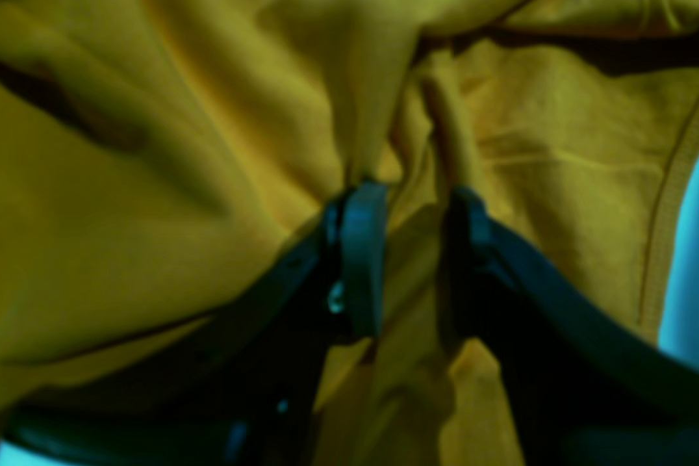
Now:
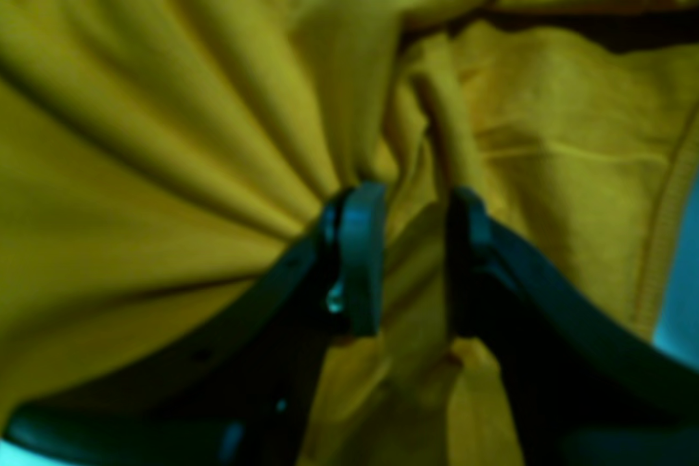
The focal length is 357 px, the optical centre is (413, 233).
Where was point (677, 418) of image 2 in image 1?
on the gripper
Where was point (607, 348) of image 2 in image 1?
on the gripper
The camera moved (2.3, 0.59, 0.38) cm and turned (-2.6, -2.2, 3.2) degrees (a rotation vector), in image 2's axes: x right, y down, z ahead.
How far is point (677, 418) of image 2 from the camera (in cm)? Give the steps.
Match in image 1: it moves with the camera, so can't triangulate
Depth by eye ≈ 4.6 cm
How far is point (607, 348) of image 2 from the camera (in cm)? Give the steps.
Match in image 1: it moves with the camera, so can't triangulate
Depth by eye ≈ 5.7 cm
